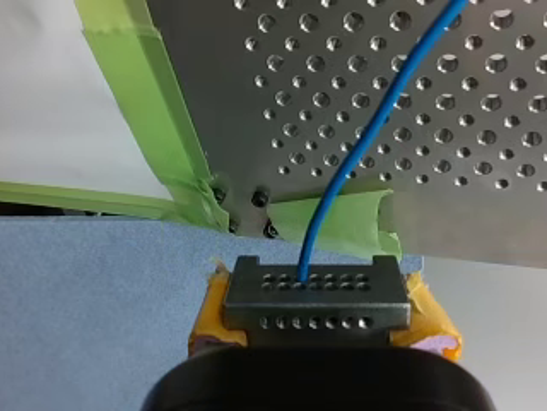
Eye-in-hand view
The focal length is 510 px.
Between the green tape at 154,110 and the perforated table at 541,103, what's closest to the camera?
the perforated table
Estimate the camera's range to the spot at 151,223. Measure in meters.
0.405m
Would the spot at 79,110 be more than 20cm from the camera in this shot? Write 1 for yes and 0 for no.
1
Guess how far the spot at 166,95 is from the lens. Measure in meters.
0.293m
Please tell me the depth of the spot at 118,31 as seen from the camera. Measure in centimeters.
27.0cm
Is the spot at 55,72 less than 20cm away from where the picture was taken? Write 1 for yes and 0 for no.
0
